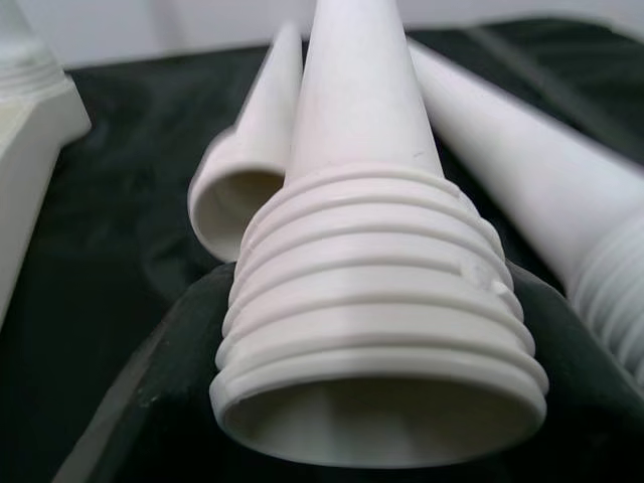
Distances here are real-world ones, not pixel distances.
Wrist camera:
Q: Between the point at column 569, row 309 and the point at column 299, row 272, what's the distance?
A: 45 mm
Q: Between the point at column 170, row 335 and the point at column 151, row 265, what's the distance?
A: 115 mm
Q: Between the point at column 33, row 217 and the point at column 249, row 245, what's the distance?
A: 206 mm
